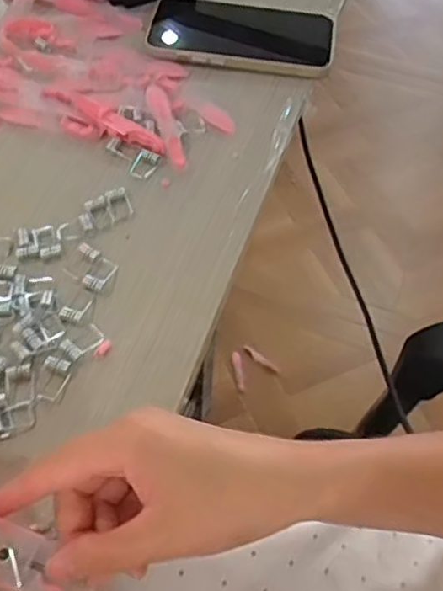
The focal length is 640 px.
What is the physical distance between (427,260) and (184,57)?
3.115ft

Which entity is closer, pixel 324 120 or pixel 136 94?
pixel 136 94

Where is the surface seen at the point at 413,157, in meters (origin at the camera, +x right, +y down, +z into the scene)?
(0.429, -0.309, 1.429)

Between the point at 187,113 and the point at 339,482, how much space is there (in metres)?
0.279

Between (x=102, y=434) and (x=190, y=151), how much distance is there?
0.741 ft

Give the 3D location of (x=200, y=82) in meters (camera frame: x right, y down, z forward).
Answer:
(-0.016, -0.156, 0.469)

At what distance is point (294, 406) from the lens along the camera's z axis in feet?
3.739

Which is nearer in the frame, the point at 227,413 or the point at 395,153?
the point at 227,413

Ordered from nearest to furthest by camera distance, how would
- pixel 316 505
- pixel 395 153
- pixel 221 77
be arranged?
pixel 316 505, pixel 221 77, pixel 395 153

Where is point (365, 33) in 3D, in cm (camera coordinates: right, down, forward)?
(38.1, -69.7, 169.5)

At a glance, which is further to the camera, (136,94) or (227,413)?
(227,413)

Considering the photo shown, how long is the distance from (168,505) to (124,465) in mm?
25

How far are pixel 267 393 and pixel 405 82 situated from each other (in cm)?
92.7

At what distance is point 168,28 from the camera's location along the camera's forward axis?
51.8 centimetres

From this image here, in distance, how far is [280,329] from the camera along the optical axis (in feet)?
4.074

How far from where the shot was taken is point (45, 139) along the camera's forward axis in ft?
1.447

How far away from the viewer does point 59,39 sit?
48.9cm

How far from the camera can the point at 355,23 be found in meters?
1.696

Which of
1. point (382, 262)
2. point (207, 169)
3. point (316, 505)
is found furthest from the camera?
point (382, 262)

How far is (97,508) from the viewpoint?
296 mm

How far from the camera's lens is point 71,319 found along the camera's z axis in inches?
14.38

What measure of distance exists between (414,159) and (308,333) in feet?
1.627

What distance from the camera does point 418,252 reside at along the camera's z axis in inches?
51.68
